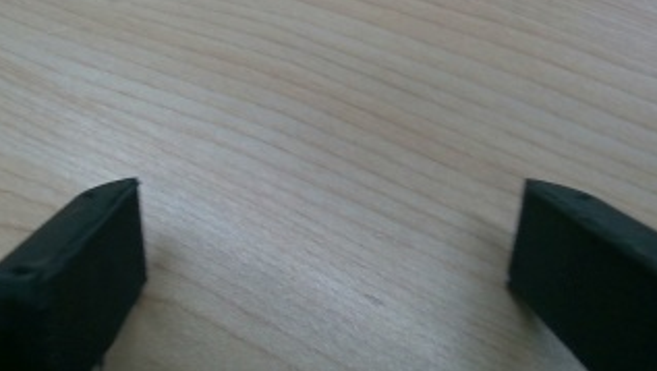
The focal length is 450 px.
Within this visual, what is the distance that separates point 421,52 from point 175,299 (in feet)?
0.31

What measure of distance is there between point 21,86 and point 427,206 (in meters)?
0.12

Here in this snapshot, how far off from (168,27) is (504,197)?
4.16 inches

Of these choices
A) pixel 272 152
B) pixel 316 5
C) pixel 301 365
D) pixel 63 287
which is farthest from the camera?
pixel 316 5

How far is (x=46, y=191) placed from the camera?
0.11 meters

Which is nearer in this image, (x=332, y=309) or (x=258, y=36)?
(x=332, y=309)

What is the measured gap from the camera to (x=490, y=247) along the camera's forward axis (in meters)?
0.11

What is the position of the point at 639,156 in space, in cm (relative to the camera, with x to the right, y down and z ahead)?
(8.0, -0.8, 12.3)

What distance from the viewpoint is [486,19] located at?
0.460 feet

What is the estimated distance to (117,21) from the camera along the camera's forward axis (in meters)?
0.13

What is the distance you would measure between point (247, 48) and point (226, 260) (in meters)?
0.06

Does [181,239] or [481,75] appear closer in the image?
[181,239]

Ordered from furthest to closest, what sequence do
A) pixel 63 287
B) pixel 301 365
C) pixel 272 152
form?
pixel 272 152 → pixel 301 365 → pixel 63 287

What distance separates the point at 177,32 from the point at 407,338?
10.5cm

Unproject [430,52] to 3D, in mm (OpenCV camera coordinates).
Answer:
(29, -39, 133)

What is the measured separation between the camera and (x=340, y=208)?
111 millimetres

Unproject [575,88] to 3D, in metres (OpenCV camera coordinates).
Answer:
(0.068, -0.027, 0.131)

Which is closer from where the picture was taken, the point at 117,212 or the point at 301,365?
the point at 117,212

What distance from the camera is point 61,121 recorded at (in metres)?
0.12

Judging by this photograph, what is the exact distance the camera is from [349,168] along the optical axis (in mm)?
115

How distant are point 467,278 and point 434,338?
0.052 feet

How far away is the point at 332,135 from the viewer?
0.12 m

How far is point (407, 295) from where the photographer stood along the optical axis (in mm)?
103
